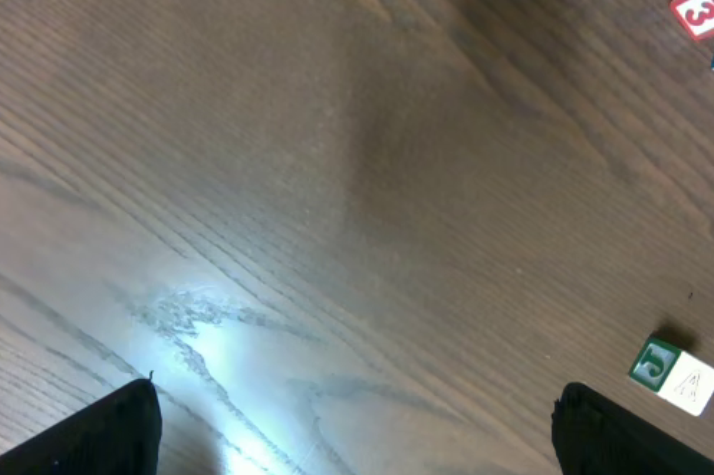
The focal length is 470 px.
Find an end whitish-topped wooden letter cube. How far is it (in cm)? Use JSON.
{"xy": [710, 5], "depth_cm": 26.3}
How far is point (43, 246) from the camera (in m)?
0.264
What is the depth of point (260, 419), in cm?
28.1
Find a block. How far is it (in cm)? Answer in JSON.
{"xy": [681, 379], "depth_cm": 26.9}
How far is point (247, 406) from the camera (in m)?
0.280
